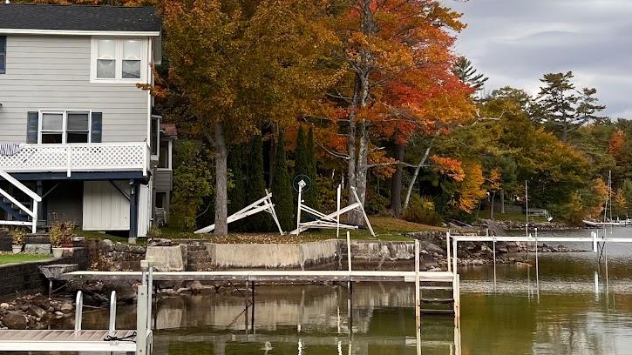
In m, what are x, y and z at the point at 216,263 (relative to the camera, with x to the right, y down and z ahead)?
(-3.12, 2.66, 30.54)

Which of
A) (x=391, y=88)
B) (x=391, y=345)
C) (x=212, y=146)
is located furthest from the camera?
(x=391, y=88)

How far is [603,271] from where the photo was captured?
44024mm

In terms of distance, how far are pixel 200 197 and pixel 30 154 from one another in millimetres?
8961

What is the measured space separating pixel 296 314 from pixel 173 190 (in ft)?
39.1

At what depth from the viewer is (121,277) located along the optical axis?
1078 inches

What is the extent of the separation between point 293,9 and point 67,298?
14509 millimetres

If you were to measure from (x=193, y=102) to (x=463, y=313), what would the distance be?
1139 cm

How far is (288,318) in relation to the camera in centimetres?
2578

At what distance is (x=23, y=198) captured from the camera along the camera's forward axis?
1194 inches

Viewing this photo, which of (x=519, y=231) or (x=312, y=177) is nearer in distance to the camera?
(x=312, y=177)

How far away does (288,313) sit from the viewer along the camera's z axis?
26.9m

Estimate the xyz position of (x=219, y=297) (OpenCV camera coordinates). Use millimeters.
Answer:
(-2941, 3604, 29684)

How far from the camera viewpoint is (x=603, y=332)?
80.3 ft

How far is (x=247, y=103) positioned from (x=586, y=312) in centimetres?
1233

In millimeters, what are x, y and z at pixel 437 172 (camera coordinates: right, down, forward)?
(7385, -333, 59791)

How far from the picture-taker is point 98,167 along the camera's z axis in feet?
97.9

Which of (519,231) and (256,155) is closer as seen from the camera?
(256,155)

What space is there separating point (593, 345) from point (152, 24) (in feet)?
59.8

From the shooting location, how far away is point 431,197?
204 ft

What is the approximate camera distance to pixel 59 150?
29.8 m

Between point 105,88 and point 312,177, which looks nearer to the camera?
point 105,88

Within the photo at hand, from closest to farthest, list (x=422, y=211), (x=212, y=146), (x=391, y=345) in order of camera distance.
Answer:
1. (x=391, y=345)
2. (x=212, y=146)
3. (x=422, y=211)
